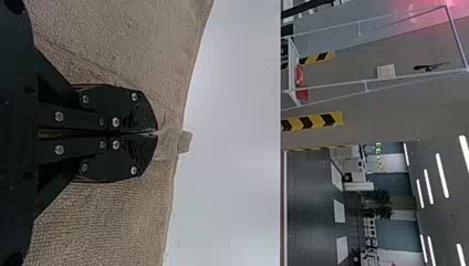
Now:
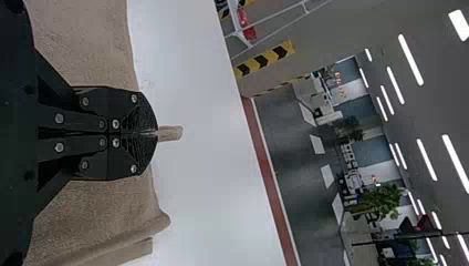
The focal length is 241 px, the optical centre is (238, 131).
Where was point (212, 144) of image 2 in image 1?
out of view
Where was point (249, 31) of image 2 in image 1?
[302, 93]
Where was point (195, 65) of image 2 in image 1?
[241, 190]
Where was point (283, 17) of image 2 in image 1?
[340, 86]
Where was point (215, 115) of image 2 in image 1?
[246, 255]
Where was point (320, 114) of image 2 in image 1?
[349, 179]
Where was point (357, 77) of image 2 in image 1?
[399, 151]
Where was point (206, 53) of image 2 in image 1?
[257, 167]
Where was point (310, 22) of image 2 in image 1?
[367, 100]
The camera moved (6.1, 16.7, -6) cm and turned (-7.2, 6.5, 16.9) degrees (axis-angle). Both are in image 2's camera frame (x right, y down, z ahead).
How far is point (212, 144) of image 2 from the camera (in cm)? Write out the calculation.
In image 1: out of view, so can't triangulate
Estimated depth: about 41.3 cm
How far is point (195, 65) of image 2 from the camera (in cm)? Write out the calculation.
In image 1: (241, 190)
Lens distortion: small
Without the rotation = (241, 190) rotated by (7.2, -6.5, -16.9) degrees = (227, 160)
Parallax in y = 160 - 65 = 95 px
Pixels from centre = 160 - 131 = 29 px
Depth = (focal length * move down - pixels from centre * move ahead) / parallax = (241 * 16.7 - 29 * (-6)) / 95 = (4024.7 - (-174)) / 95 = 4198.7 / 95 = 44.2 cm
